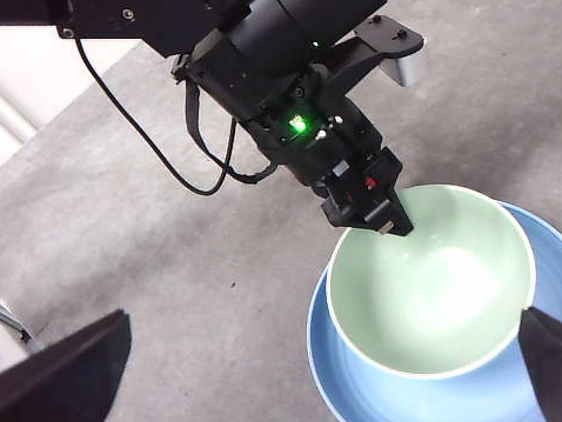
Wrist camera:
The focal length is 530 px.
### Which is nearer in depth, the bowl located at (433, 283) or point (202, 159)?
The bowl located at (433, 283).

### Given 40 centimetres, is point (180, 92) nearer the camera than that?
No.

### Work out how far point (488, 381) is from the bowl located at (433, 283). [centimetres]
7.4 centimetres.

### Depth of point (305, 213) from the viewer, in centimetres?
49.5 centimetres.

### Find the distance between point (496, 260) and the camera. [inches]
13.8 inches.

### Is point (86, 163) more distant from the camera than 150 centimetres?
No.

